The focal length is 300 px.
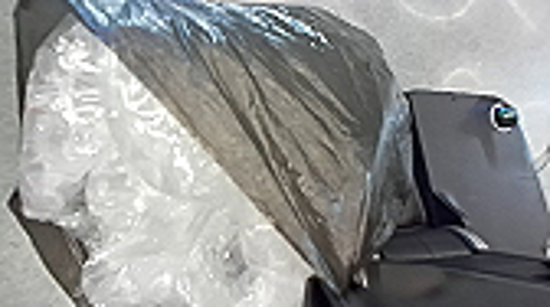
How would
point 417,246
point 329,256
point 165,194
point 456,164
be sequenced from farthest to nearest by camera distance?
1. point 456,164
2. point 417,246
3. point 165,194
4. point 329,256

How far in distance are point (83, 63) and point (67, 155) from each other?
50 millimetres

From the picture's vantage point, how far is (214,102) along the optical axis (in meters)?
0.137

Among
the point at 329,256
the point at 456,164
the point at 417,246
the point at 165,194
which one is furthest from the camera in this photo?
the point at 456,164

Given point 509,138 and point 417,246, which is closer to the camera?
point 417,246

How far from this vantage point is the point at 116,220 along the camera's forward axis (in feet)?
0.517

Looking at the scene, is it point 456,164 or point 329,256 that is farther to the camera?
point 456,164

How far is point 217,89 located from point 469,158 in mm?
574

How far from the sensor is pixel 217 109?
0.447ft

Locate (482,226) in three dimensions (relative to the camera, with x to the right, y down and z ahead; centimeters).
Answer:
(34.9, 12.4, 49.9)

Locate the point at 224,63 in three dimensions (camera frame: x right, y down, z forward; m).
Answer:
(-0.025, -0.044, 0.145)

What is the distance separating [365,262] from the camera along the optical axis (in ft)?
0.409

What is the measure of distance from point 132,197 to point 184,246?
0.124ft

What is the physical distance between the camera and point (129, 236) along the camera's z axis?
6.12 inches

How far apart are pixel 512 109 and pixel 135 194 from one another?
72.8 centimetres

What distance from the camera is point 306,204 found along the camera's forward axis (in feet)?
0.414

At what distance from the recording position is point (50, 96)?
0.519ft

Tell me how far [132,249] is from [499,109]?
72.7 centimetres

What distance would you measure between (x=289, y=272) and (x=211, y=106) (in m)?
0.084

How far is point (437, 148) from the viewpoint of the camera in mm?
548

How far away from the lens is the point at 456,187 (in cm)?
51.6

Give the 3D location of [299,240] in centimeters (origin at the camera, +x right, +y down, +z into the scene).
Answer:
(1.0, 3.6, 12.2)
